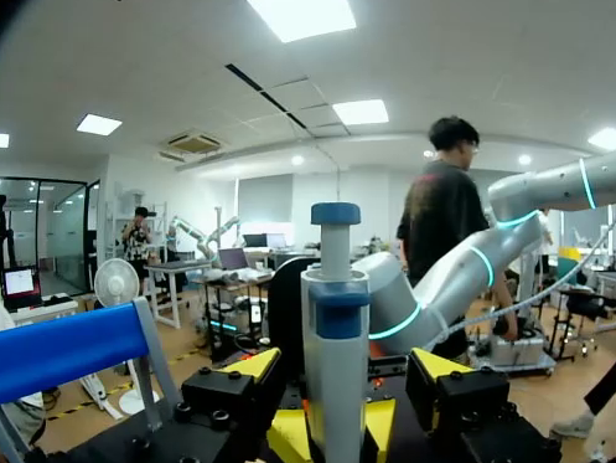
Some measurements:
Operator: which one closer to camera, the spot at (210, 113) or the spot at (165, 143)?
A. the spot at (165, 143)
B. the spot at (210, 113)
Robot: B.
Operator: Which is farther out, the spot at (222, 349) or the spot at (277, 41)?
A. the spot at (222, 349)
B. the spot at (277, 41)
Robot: A.
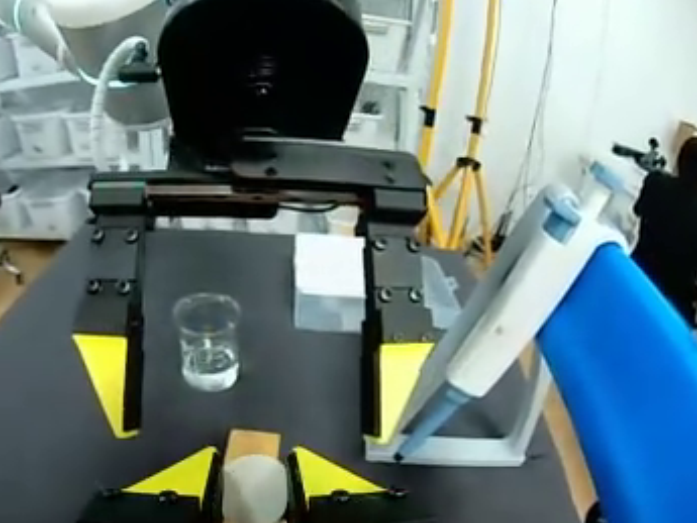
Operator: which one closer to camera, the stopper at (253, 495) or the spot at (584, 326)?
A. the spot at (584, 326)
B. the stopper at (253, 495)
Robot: B.
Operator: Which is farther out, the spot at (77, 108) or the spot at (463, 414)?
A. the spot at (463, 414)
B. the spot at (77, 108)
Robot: B.
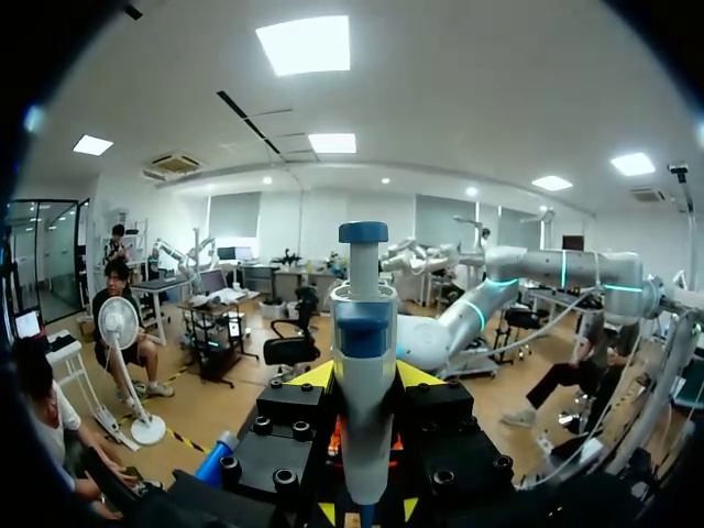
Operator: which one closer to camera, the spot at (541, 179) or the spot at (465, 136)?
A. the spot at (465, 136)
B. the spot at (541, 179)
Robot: A.
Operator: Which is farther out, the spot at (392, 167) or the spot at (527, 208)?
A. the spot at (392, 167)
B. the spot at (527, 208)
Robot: B.
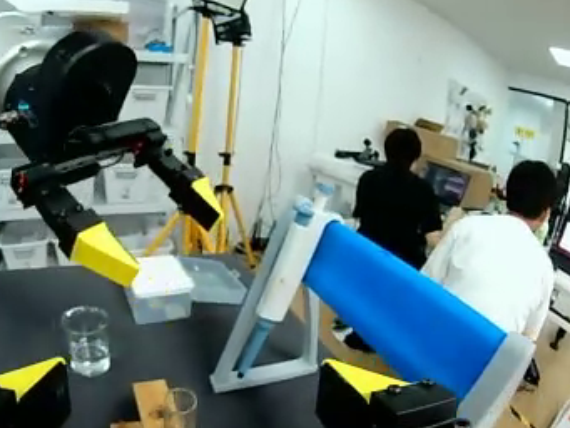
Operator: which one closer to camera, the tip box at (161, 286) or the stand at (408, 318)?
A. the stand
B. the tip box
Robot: A.
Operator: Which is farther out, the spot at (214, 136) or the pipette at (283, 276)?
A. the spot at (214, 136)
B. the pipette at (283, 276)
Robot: A.
